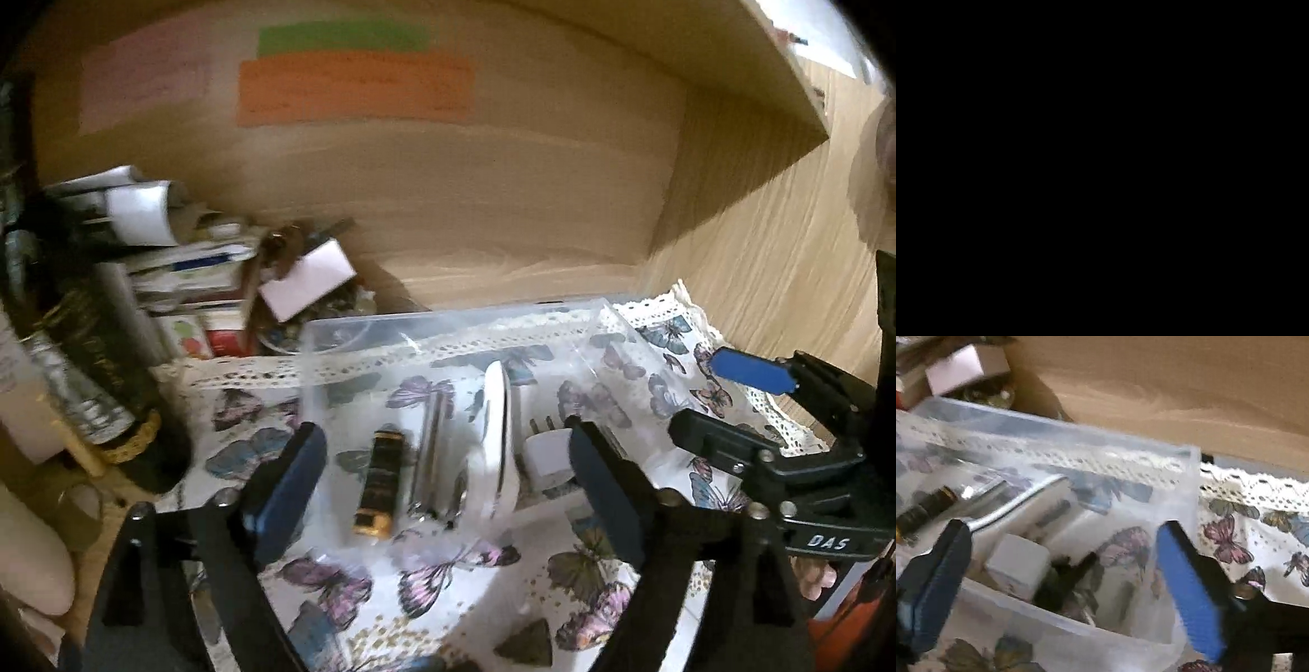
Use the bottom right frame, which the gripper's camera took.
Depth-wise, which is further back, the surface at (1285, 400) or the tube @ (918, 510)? surface at (1285, 400)
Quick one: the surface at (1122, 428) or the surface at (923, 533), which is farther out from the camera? surface at (1122, 428)
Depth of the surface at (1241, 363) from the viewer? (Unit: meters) 0.298
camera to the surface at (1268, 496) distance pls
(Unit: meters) 0.305
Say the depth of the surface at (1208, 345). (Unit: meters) 0.293
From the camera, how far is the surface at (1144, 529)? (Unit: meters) 0.281
